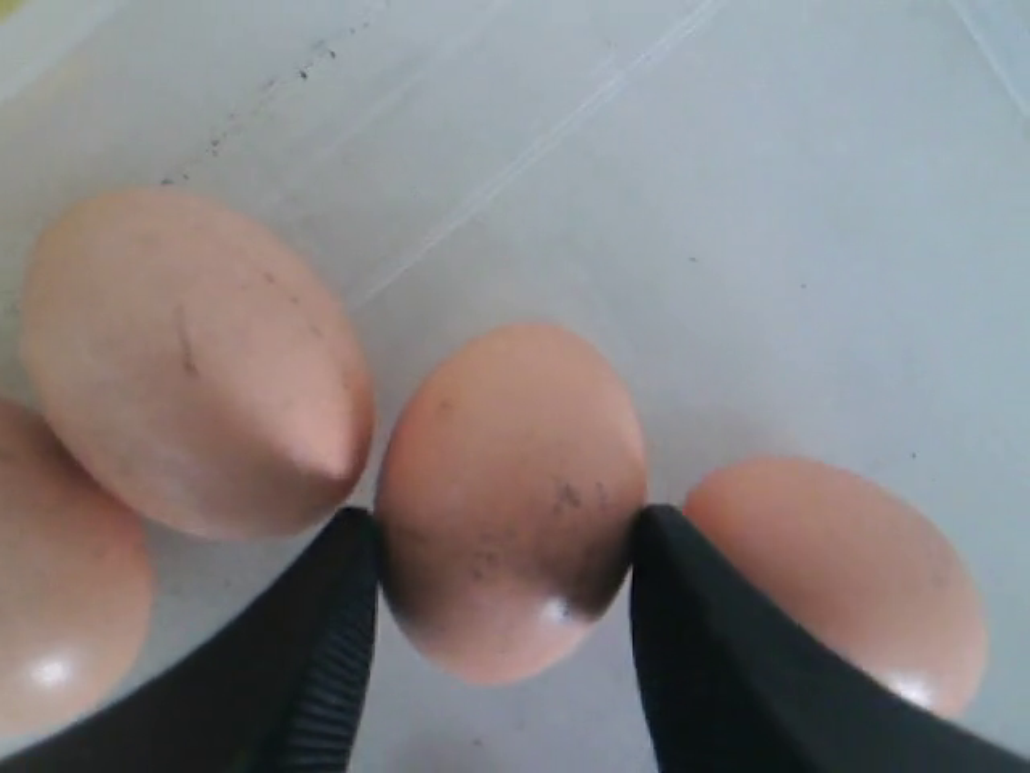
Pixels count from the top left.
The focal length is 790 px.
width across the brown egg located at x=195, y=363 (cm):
5.7
